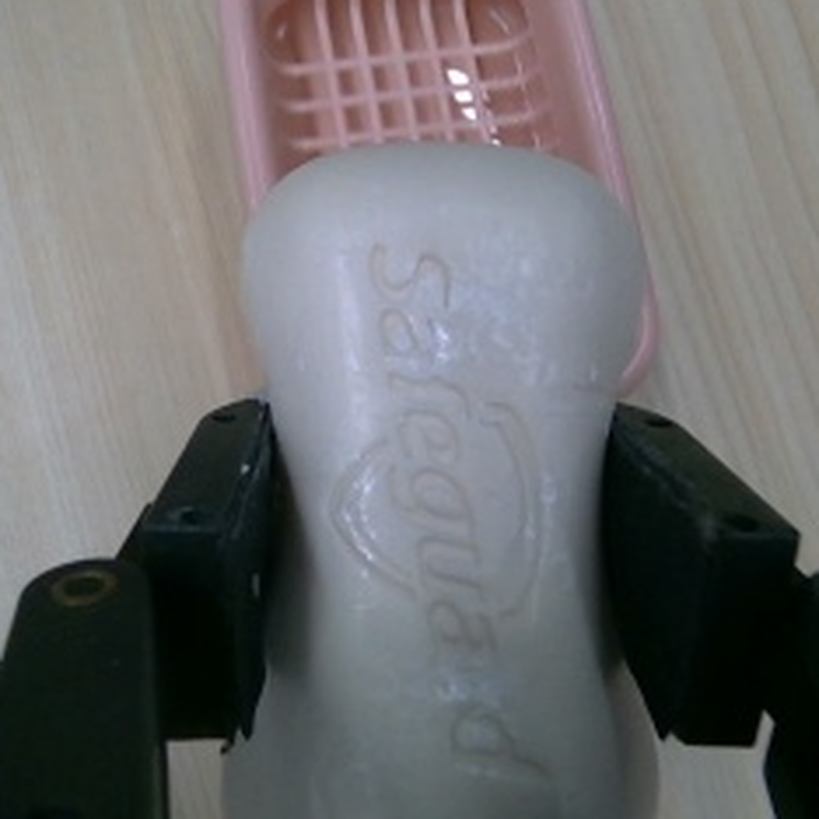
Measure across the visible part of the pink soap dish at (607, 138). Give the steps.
True size ≈ 8.2 cm
Edge pixels: (232, 94), (603, 94)
Size in the image = 603 - 232 = 371 px
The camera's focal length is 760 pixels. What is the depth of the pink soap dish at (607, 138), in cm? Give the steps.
Distance from the camera = focal length * true size / size in the image = 760 * 8.2 / 371 = 16.8 cm
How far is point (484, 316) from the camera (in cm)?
6.9
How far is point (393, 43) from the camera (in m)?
0.179
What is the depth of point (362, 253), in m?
0.072
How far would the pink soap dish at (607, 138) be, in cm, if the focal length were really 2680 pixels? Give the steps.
Distance from the camera = focal length * true size / size in the image = 2680 * 8.2 / 371 = 59.2 cm
